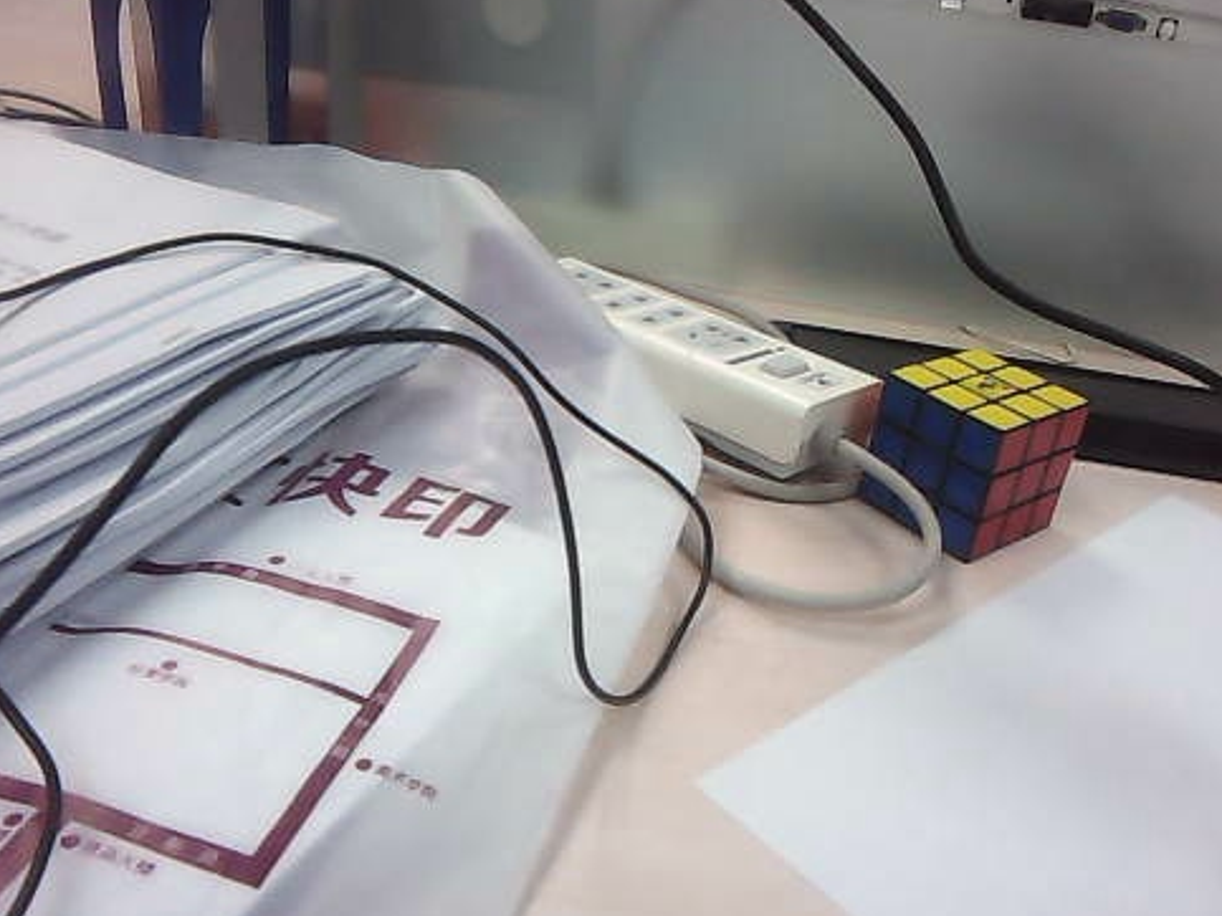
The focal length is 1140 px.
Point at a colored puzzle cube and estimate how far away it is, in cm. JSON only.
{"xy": [975, 428], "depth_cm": 42.3}
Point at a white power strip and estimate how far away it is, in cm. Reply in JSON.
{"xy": [772, 403], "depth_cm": 45.1}
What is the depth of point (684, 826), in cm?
30.9
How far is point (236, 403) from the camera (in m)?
0.35
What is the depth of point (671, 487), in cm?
39.6
